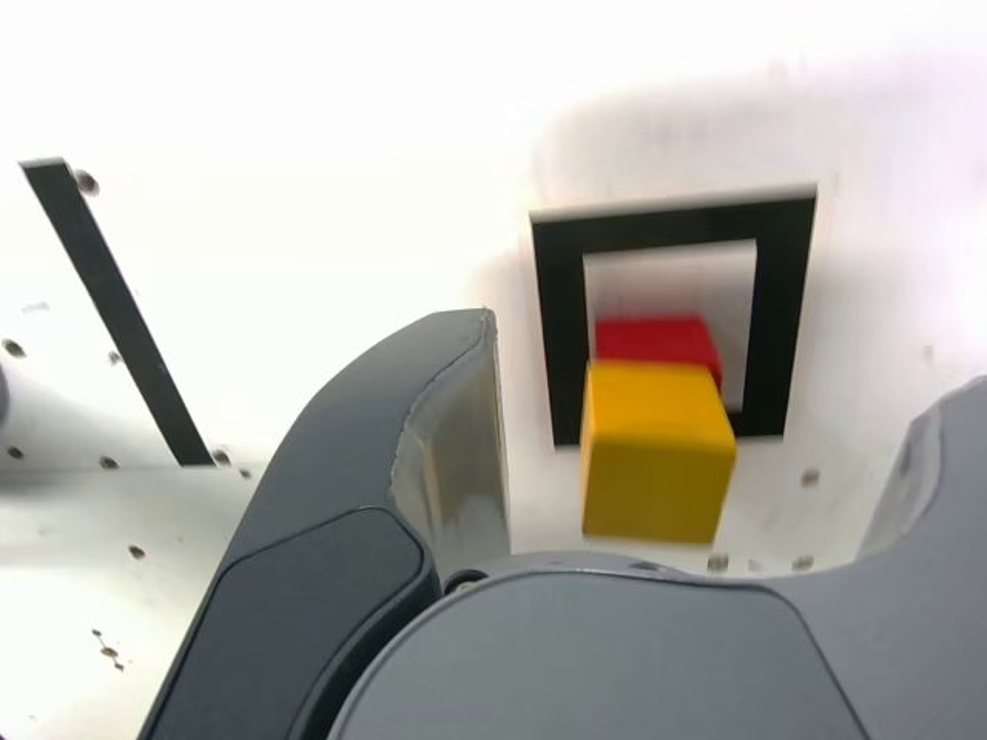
Operator: If the goal is to get the red cube at (659, 338) farther from the photo's vertical midline, should I tap its right or left side?
Robot: left
Operator: If this image had been mistakenly mirrored left-to-right, on which side of the straight black strip at (50, 176) would the yellow cube at (659, 446) appear, left or right?
Robot: left
Operator: If I add a logo on one half, which half keeps it off the straight black strip at (50, 176), left or right?
Robot: right
Operator: Suppose the photo is turned upside down. Does the straight black strip at (50, 176) end up nearer the bottom than the red cube at (659, 338)?
Robot: yes
